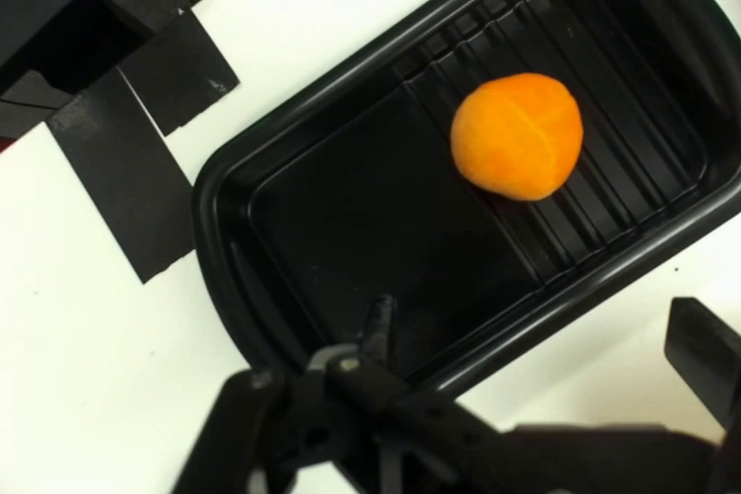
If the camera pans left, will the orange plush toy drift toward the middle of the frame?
No.

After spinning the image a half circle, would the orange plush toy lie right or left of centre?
Left.

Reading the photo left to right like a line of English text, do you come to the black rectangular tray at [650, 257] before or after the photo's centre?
After.

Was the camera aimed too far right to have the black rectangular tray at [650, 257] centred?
No.

